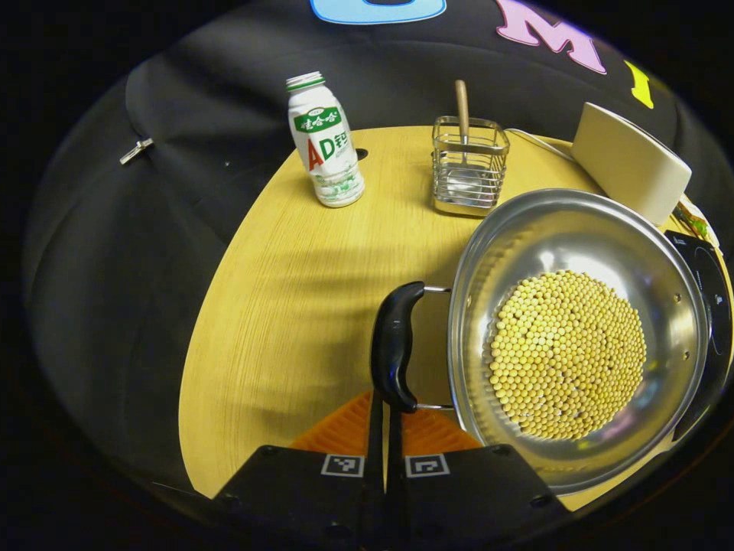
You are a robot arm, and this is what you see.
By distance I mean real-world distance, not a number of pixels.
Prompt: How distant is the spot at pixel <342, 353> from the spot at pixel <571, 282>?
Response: The distance is about 22.4 centimetres.

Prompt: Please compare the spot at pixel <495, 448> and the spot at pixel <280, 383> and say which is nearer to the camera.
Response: the spot at pixel <495, 448>

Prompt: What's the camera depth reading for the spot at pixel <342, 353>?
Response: Around 19.1 centimetres.

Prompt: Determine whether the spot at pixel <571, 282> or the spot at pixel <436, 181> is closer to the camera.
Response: The spot at pixel <571, 282>.

